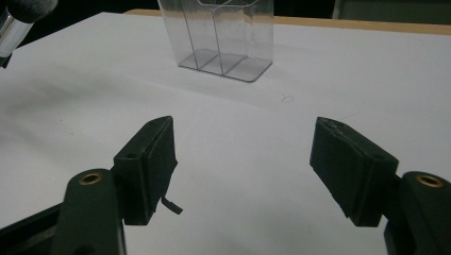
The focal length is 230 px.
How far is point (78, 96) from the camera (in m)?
0.309
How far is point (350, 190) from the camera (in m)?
0.077
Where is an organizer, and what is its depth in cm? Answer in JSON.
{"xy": [219, 30], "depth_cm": 24.8}
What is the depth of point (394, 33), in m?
0.321
